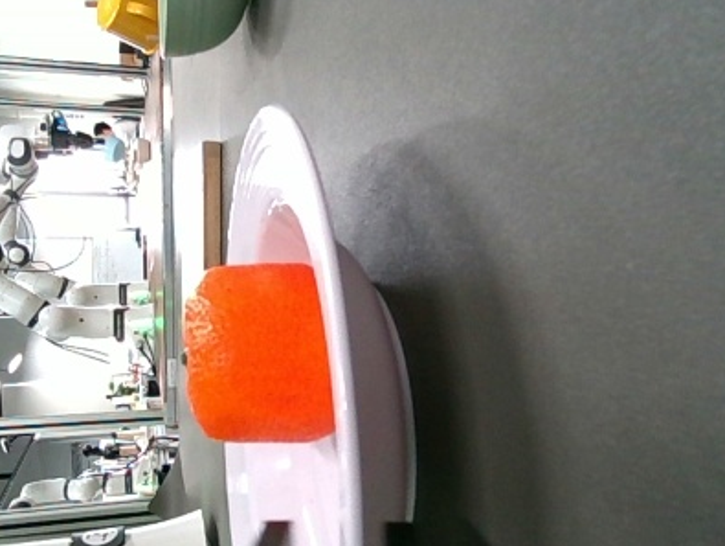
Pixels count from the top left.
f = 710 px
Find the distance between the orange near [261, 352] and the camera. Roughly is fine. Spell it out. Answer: twenty-one centimetres
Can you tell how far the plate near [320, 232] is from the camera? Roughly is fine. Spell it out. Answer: sixteen centimetres
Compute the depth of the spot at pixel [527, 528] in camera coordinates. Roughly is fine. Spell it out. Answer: fourteen centimetres
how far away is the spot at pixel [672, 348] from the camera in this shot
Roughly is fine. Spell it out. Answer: eleven centimetres
